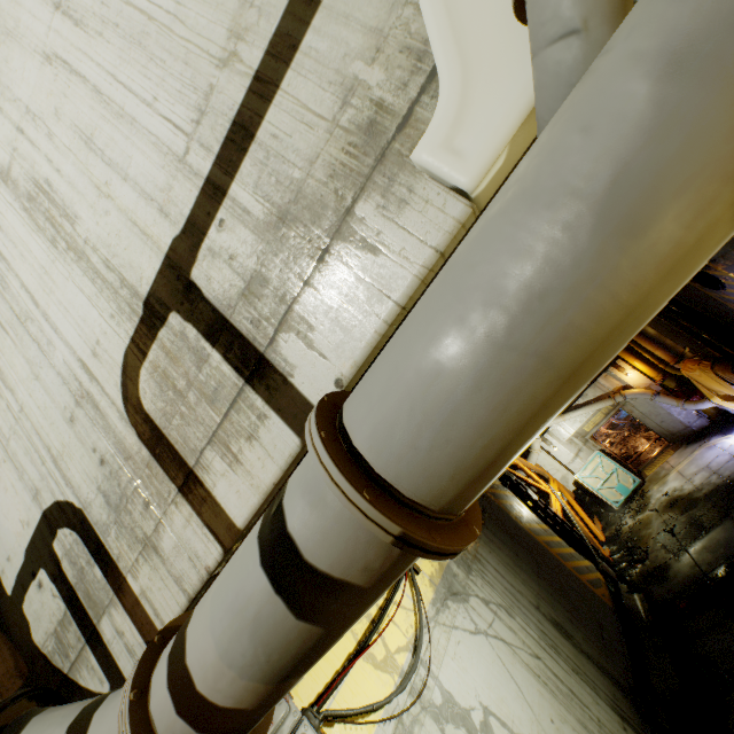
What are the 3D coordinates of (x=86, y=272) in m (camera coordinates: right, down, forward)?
(-1.89, -0.64, 2.47)

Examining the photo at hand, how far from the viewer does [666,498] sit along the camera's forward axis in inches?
527

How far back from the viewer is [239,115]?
1869mm

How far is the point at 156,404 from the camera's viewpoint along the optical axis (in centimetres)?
222

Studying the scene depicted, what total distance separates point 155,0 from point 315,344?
2236 mm

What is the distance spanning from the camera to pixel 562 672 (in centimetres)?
659

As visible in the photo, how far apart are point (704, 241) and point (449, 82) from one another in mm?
1043

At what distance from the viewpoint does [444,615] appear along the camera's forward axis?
6027mm

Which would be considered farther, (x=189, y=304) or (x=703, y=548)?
(x=703, y=548)

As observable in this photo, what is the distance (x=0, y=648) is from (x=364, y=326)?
167 inches

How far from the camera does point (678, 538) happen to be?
11.3 m

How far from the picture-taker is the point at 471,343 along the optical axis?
0.86m

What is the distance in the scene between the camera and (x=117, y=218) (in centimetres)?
231

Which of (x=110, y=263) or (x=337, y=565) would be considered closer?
(x=337, y=565)

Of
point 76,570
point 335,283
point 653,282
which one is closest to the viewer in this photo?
point 653,282

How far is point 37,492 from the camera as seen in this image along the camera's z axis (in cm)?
286

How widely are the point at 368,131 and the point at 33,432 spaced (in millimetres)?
3258

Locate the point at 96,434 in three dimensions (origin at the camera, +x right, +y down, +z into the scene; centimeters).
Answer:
(-184, 46, 249)

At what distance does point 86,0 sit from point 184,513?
10.8 ft

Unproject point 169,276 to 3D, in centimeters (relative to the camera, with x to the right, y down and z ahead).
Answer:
(-115, -52, 213)

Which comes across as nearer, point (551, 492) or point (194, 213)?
point (194, 213)

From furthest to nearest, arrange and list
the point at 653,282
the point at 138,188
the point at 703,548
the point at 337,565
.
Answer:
the point at 703,548 → the point at 138,188 → the point at 337,565 → the point at 653,282

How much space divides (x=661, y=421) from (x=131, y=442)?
1956 cm
